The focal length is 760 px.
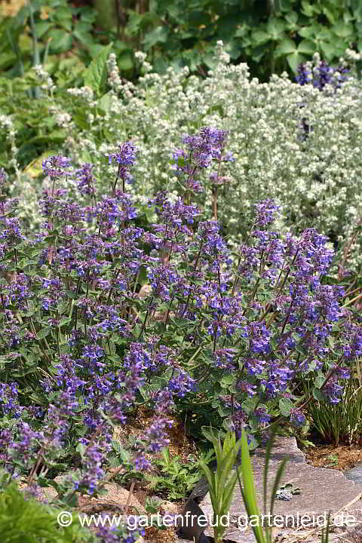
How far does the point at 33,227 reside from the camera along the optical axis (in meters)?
4.75

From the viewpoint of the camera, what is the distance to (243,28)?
6.44 m

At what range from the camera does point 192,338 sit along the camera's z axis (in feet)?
11.1

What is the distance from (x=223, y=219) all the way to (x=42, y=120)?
78.4 inches

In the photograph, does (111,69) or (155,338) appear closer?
(155,338)

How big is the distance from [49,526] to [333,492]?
3.89 ft

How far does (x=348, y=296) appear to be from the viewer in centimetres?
404

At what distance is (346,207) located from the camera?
4520 millimetres

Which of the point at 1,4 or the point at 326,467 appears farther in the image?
the point at 1,4

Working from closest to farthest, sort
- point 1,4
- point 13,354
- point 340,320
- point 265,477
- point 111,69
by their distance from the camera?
1. point 265,477
2. point 13,354
3. point 340,320
4. point 111,69
5. point 1,4

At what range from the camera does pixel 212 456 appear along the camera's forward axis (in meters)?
3.22

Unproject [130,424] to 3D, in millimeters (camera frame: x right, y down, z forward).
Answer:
(-219, 661, 3279)

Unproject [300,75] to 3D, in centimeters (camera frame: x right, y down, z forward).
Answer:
(88, -145, 562)

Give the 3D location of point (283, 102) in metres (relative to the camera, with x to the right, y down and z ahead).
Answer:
(0.63, -1.05, 4.71)

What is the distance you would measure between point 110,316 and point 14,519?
1010 mm

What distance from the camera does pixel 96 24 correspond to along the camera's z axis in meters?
7.77

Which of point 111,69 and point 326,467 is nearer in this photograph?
point 326,467

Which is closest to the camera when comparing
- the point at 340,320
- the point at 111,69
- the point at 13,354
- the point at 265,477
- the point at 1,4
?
the point at 265,477

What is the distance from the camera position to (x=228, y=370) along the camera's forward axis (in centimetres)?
300

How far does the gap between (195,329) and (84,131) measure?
2434 mm

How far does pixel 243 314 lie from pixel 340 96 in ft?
7.20

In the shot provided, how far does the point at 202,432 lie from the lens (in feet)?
10.00

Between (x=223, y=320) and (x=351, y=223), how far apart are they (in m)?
1.64
